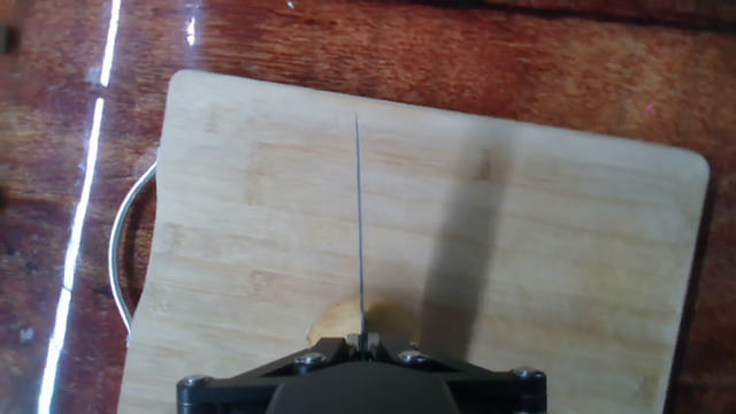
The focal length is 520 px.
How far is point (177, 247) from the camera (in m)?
0.33
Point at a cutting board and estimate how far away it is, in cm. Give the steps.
Position in the image: (530, 219)
Endpoints: (153, 240), (679, 323)
Size in the image = √((679 - 153)² + (323 - 240)²) = 533 px
Real size ≈ 32.8 cm
Depth = focal length · real size / size in the image = 520 · 32.8 / 533 = 32.0 cm
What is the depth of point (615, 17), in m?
0.33
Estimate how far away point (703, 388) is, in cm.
33.1
